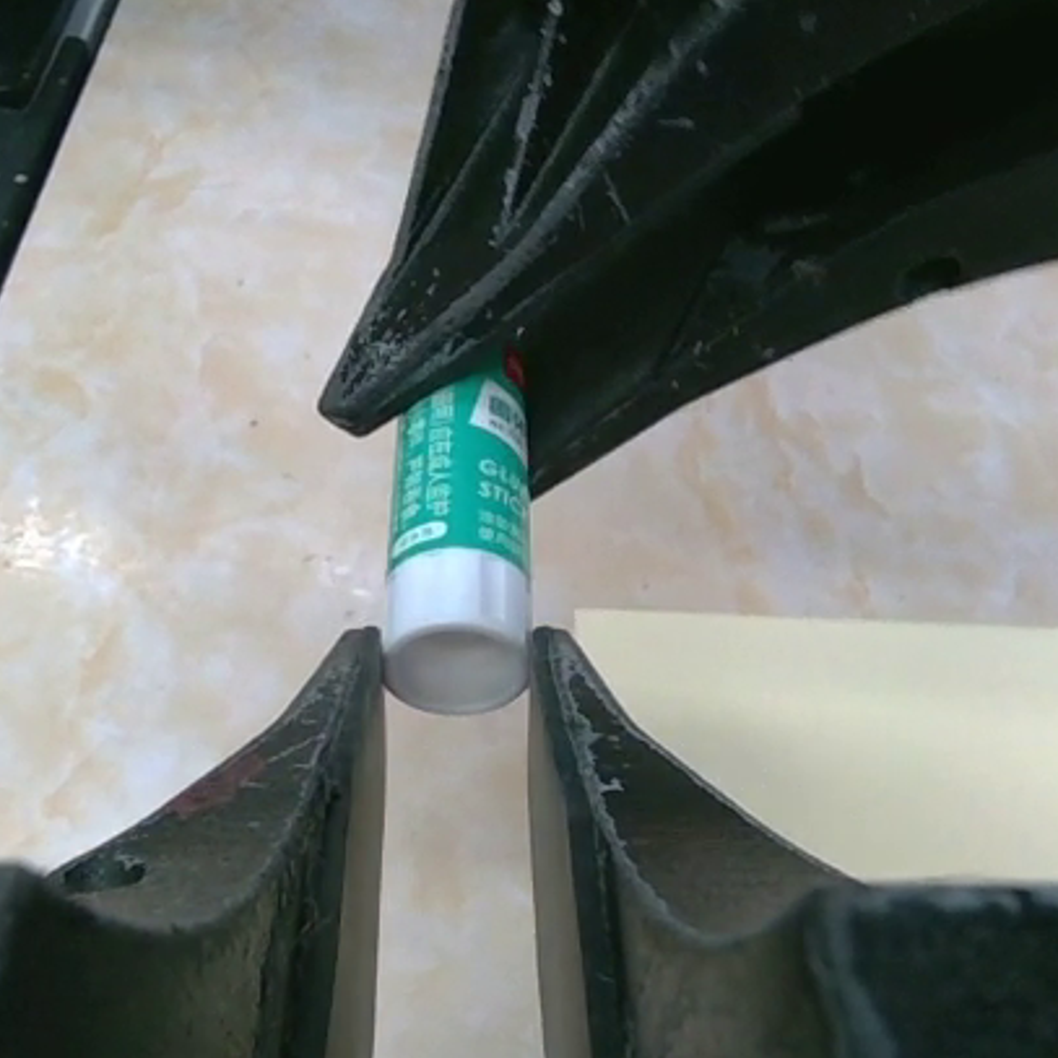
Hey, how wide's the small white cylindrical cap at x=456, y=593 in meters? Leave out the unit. 0.017
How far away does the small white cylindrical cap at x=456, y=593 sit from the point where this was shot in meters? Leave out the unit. 0.135
